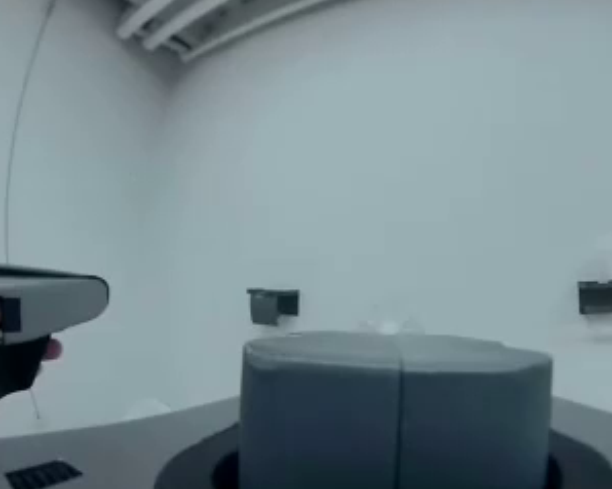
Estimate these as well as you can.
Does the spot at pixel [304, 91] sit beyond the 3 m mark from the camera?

no

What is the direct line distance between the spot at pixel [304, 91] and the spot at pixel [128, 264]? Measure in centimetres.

130.9

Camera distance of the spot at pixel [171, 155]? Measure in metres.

1.788

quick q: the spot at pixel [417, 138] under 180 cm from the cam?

yes

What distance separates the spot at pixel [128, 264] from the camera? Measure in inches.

67.2

